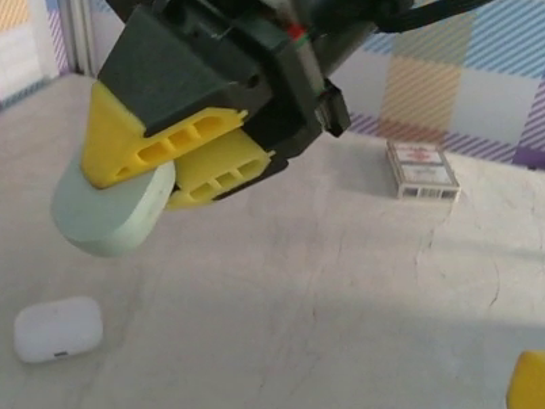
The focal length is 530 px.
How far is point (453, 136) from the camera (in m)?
0.694
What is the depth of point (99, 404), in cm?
33.9
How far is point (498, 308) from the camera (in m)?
0.416
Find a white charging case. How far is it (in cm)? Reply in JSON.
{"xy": [56, 329], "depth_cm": 36.3}
